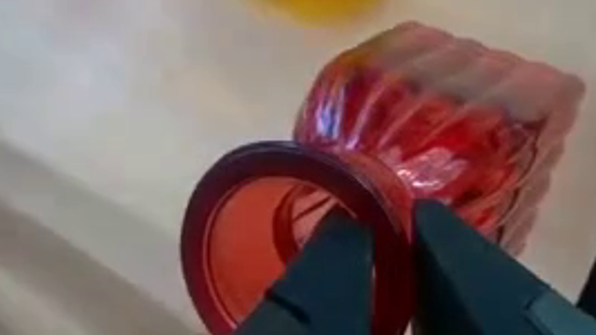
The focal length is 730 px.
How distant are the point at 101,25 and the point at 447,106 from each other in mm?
203

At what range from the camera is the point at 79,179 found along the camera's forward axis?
300 mm

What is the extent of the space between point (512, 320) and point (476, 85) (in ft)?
0.288

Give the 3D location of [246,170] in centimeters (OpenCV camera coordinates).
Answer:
(-0.8, 0.0, 11.0)

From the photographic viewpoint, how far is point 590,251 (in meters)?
0.226

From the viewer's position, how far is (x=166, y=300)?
1.474 feet

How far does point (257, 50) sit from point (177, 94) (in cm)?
3.8

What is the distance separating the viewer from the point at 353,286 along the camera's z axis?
77 millimetres

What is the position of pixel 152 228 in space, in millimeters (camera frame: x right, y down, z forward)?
(-56, 23, 285)

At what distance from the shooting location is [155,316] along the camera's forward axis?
0.451 m

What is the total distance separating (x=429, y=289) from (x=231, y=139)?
196 mm

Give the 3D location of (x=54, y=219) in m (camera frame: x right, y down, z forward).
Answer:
(-0.160, 0.034, 0.484)

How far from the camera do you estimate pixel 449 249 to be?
0.087 m

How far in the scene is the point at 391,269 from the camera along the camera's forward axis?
94mm

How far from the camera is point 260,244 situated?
0.114 metres

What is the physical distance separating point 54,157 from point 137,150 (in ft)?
0.134

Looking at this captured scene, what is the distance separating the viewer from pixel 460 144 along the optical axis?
0.132 m

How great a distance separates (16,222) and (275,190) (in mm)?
427
